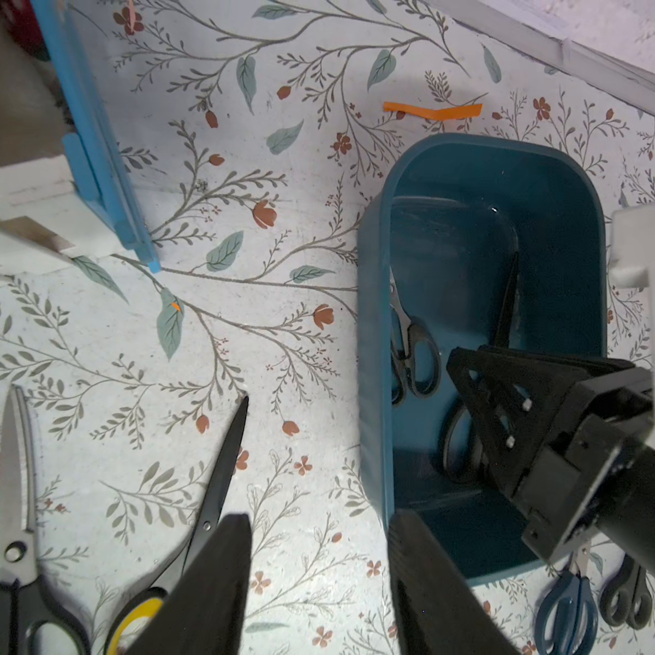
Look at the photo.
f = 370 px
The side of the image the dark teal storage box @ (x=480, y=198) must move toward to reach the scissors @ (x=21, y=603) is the left.
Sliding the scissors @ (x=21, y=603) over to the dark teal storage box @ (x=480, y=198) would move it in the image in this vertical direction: up.
